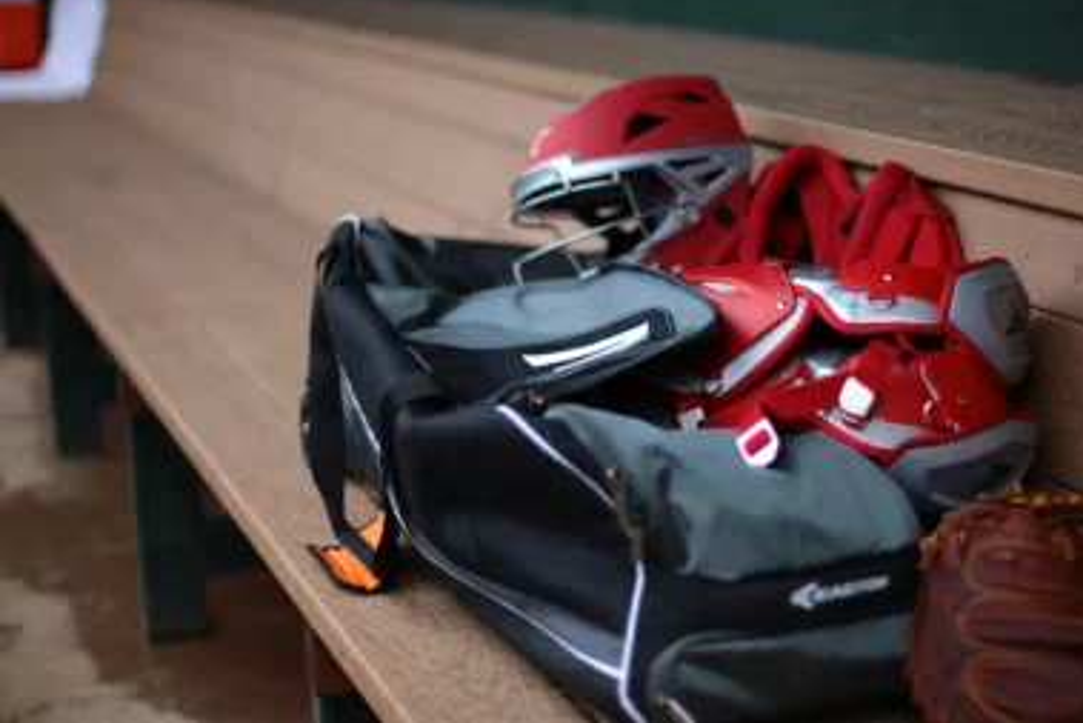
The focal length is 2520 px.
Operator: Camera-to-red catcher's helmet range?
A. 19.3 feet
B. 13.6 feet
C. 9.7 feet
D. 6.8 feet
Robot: C. 9.7 feet
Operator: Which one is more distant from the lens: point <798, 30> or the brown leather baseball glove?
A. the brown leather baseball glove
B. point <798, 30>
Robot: B. point <798, 30>
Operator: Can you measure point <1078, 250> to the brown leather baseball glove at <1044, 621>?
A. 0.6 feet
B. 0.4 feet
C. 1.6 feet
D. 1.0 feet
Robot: C. 1.6 feet
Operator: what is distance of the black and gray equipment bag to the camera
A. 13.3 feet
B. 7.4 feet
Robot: B. 7.4 feet
